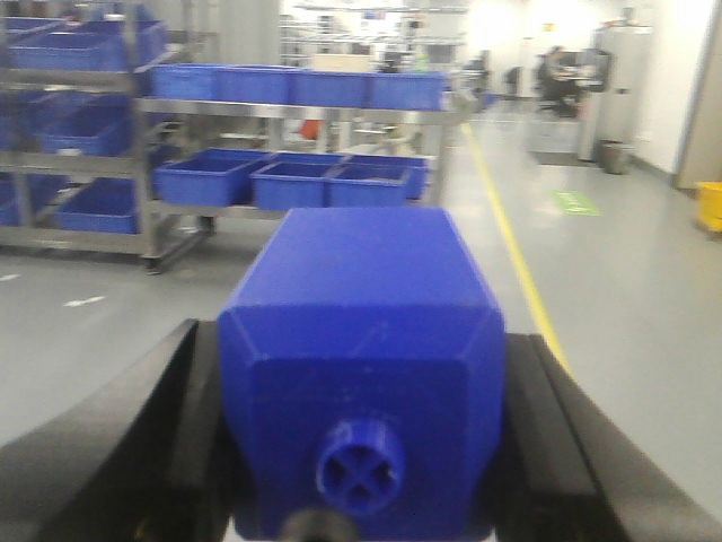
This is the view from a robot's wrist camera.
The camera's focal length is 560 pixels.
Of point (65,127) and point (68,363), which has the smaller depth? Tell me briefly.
Point (68,363) sits closer.
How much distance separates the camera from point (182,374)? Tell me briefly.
Close to 0.09 metres.
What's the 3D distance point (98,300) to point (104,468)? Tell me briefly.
approx 2.62 metres
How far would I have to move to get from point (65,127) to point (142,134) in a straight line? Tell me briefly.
It comes to 0.46 metres.
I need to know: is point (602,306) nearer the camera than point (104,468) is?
Nope
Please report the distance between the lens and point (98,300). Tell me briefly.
That's 2.45 metres.
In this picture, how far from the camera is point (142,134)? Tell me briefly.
The camera is 2.61 metres from point (142,134).
